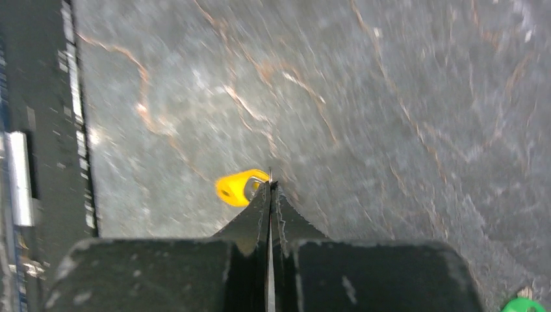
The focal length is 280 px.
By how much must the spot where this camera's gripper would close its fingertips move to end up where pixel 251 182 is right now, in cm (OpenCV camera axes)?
(-1.3, 0.0, 3.0)

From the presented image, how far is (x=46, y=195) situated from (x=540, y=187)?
32.8 centimetres

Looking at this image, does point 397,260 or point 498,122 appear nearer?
point 397,260

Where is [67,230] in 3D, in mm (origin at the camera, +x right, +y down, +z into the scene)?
(-148, 53, 200)

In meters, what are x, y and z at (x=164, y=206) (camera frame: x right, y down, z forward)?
(-0.075, 0.034, 0.193)

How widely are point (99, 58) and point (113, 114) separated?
4.4cm

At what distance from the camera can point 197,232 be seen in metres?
0.190

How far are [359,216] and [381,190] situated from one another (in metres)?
0.021

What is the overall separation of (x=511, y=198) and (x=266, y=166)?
0.151 metres

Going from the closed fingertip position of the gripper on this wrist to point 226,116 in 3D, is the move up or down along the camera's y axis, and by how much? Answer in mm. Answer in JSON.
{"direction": "up", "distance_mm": 44}

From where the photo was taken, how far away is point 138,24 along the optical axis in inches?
7.96

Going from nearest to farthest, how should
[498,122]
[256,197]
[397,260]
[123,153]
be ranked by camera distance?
[397,260]
[256,197]
[498,122]
[123,153]

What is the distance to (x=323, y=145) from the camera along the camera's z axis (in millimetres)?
183

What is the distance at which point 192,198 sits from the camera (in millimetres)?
191

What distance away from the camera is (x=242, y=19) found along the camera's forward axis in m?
0.193

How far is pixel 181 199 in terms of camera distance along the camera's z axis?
0.630 ft

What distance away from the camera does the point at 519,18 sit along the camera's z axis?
0.565ft

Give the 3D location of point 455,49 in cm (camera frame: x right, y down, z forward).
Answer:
(11.4, -6.8, 17.6)

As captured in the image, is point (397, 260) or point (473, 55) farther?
point (473, 55)

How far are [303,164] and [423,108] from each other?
0.274 feet

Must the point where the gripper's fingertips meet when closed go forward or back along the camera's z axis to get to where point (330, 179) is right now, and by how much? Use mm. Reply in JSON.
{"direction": "forward", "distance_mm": 32}

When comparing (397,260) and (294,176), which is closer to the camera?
(397,260)

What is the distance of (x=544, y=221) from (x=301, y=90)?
0.545 feet

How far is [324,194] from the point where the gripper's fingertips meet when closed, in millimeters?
47

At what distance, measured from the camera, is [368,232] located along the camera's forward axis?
0.177 meters

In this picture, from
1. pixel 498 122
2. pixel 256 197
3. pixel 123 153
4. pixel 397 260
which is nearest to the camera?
pixel 397 260

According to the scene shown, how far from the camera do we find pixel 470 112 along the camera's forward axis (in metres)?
0.173
